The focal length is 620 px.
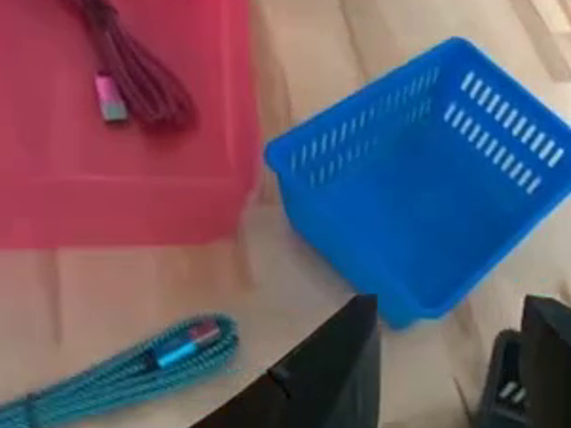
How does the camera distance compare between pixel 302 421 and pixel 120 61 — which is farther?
pixel 120 61

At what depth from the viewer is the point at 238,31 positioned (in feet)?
1.268

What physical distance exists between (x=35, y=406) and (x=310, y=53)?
261 millimetres

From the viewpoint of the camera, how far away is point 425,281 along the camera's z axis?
32.8 cm

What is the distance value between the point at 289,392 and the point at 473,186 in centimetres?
32.0

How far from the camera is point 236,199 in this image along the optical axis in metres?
0.297

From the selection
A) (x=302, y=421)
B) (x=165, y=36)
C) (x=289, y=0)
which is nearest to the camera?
(x=302, y=421)

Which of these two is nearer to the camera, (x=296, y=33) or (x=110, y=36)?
(x=110, y=36)

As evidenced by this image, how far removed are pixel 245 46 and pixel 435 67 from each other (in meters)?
0.109

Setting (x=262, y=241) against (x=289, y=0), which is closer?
(x=262, y=241)

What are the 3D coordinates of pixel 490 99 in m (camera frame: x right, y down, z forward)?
(0.121, -0.069, 0.353)

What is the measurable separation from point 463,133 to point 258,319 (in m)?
0.174

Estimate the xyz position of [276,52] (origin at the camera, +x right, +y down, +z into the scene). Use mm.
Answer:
(-4, -106, 412)

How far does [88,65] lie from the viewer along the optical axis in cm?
38.6

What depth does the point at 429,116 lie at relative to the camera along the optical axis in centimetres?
38.4

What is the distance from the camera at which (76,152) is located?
35.2cm

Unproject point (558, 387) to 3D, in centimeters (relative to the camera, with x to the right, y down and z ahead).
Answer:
(4.0, 2.5, 8.4)

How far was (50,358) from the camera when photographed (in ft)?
0.959

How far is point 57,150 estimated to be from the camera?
1.155 feet

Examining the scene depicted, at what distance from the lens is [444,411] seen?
29.1 centimetres

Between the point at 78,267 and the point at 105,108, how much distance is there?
94 mm

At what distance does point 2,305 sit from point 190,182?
0.340 ft

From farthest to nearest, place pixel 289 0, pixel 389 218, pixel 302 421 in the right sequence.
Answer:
pixel 289 0 → pixel 389 218 → pixel 302 421
